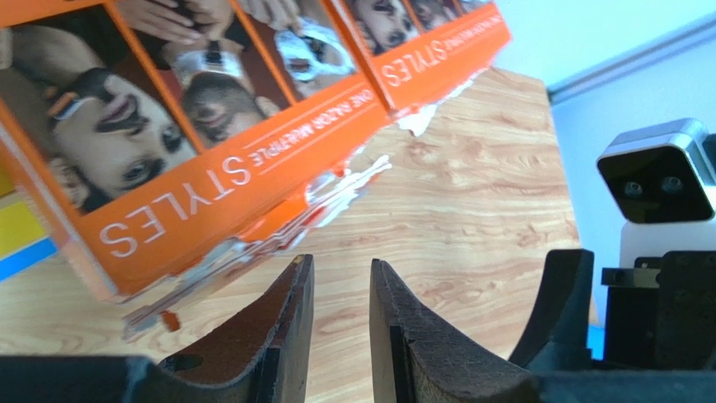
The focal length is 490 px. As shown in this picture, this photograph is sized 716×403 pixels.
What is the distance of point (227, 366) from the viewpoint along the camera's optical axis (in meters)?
0.072

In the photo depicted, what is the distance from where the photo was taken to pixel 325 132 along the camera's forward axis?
16.4cm

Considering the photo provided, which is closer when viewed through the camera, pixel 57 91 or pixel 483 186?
pixel 57 91

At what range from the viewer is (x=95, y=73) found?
4.97 inches

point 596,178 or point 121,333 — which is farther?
point 596,178

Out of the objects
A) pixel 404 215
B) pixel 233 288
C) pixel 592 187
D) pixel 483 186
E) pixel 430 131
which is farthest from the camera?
pixel 592 187

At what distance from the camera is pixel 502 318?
2.153ft

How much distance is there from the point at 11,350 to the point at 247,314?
0.316m

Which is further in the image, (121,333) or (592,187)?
(592,187)

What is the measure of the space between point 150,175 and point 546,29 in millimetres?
725

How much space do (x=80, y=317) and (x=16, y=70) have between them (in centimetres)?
28.9

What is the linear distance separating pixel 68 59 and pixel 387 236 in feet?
1.499

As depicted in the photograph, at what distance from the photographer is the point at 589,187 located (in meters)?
0.861

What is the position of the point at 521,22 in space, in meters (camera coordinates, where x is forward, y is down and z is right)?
(0.698, -0.251, 0.228)

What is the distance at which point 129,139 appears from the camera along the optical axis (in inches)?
5.00

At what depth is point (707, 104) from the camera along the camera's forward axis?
75.4cm

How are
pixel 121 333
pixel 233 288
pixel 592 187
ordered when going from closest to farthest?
pixel 121 333
pixel 233 288
pixel 592 187

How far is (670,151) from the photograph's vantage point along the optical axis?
0.693 ft

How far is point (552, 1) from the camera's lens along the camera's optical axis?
2.154 feet

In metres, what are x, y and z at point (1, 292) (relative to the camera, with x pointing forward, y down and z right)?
(0.324, 0.062, -0.243)

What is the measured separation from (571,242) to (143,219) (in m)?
0.809

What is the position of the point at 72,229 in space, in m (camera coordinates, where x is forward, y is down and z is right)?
(0.114, 0.007, -0.068)
